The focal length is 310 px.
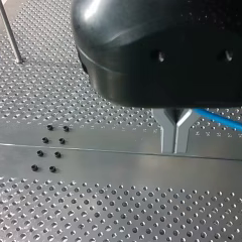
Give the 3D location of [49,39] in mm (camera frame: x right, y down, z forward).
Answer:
(-174, -200, 789)

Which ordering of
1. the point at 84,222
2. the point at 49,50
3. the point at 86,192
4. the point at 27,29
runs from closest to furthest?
the point at 84,222
the point at 86,192
the point at 49,50
the point at 27,29

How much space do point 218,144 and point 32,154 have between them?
33.1 centimetres

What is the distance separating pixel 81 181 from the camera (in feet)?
1.675

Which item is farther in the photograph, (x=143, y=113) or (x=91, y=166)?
(x=143, y=113)

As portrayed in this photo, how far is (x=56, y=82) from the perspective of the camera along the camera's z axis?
682mm

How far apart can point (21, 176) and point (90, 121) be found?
15.7cm

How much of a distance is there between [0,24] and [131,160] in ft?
1.823

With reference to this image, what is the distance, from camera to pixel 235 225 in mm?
441

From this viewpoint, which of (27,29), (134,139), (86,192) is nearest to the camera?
(86,192)

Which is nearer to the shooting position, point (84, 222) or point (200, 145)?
point (84, 222)

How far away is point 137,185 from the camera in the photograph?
0.498 metres

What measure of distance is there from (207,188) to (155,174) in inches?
3.43

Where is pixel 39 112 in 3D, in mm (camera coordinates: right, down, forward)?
(-158, -16, 623)

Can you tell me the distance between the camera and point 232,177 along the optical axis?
49.6cm

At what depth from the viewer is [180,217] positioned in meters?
0.456

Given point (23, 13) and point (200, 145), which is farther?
point (23, 13)

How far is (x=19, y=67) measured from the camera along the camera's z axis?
2.366 feet

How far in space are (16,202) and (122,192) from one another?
0.538ft

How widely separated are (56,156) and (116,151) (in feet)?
0.337

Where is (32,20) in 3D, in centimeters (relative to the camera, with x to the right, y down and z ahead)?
(-23.2, -26.6, 85.3)

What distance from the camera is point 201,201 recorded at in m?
0.471

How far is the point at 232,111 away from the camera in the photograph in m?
0.596
